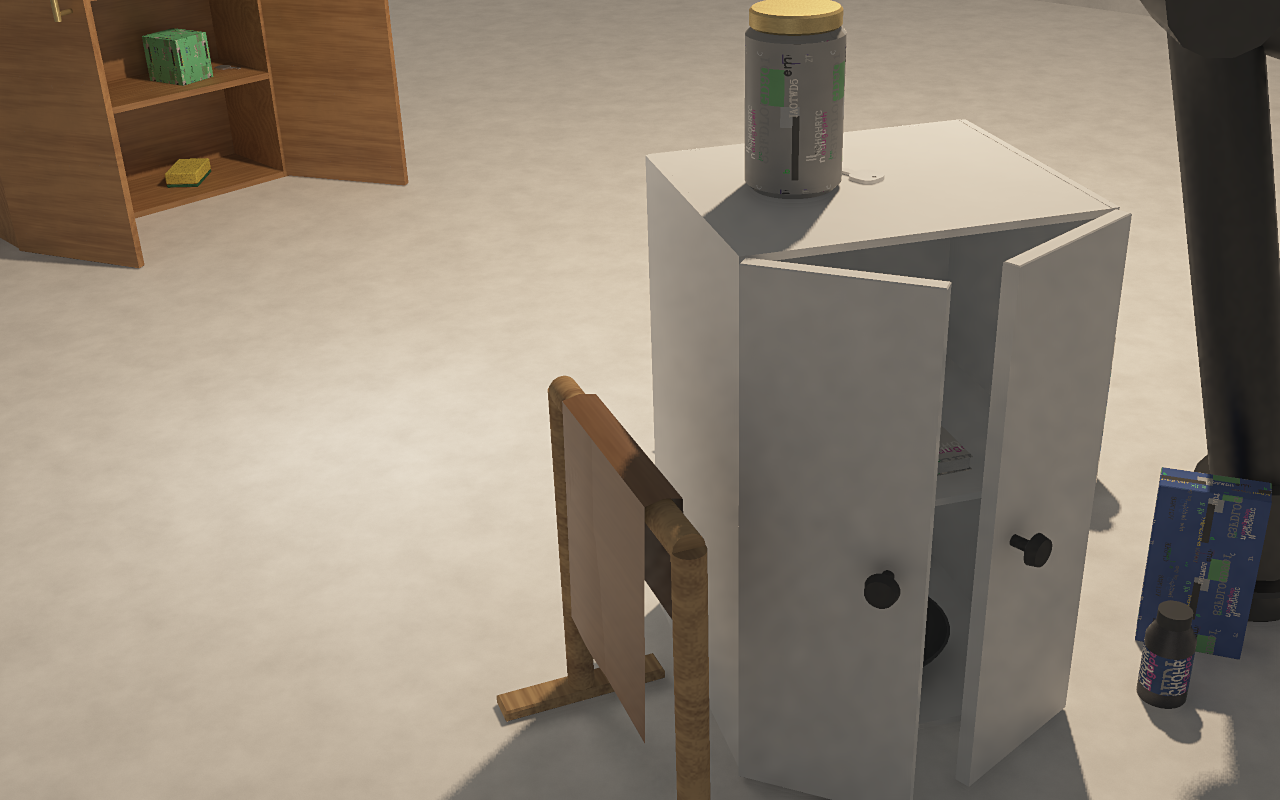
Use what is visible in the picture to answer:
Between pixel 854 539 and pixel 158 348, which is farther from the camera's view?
pixel 158 348

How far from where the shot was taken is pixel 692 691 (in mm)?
1007

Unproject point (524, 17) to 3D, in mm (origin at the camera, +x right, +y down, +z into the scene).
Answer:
(-336, -1112, 4071)

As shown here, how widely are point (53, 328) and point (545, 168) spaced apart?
101.9 centimetres

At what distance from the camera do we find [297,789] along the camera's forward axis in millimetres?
1233

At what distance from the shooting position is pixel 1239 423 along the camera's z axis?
1.336 meters

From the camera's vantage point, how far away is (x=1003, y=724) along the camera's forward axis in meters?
1.213

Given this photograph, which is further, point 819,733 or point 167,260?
point 167,260

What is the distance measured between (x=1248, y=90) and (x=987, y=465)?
0.422m

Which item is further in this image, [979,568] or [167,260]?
[167,260]

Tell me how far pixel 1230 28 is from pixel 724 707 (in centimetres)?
72.0

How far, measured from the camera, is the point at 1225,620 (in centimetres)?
133.8

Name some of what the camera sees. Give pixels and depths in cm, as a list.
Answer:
- box (1206,554): 131.5 cm
- jar (794,97): 108.4 cm

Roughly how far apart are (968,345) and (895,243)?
342 millimetres

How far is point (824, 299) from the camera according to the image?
3.260ft

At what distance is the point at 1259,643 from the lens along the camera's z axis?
1.373 meters

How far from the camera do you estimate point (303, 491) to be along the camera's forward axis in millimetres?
1694

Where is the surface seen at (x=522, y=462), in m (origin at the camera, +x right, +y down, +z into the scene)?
(-0.146, 0.078, 1.740)
